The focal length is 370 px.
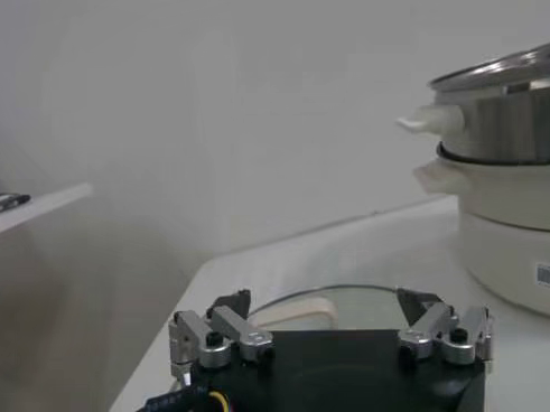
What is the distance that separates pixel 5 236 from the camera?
0.79 meters

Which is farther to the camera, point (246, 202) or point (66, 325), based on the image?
point (66, 325)

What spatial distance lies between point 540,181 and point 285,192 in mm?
467

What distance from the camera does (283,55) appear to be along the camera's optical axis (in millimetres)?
623

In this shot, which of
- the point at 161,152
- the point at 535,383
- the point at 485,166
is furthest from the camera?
the point at 161,152

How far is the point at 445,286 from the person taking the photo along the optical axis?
0.40m

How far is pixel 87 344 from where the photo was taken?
2.774 ft

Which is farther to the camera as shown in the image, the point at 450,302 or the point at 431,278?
the point at 431,278

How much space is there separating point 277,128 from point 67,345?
675 millimetres

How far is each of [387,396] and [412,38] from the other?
607 mm

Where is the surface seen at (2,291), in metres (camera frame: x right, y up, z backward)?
(-0.579, -0.183, -0.828)

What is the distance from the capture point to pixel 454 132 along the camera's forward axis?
1.051 ft

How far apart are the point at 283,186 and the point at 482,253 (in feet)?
1.30

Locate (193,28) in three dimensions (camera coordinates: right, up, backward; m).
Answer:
(-0.135, 0.297, -0.629)

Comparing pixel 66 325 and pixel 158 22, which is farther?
pixel 66 325

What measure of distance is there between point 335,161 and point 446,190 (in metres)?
0.33

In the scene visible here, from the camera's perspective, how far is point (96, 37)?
2.138ft

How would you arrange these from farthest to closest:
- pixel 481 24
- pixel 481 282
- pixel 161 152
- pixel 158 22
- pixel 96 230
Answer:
pixel 96 230 > pixel 161 152 > pixel 158 22 > pixel 481 24 > pixel 481 282

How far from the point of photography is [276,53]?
623 mm

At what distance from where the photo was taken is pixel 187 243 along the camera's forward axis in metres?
0.75

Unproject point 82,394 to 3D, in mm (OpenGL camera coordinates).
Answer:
(-449, -441, -889)

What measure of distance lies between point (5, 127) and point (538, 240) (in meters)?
0.85

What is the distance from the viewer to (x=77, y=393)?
88.9 cm
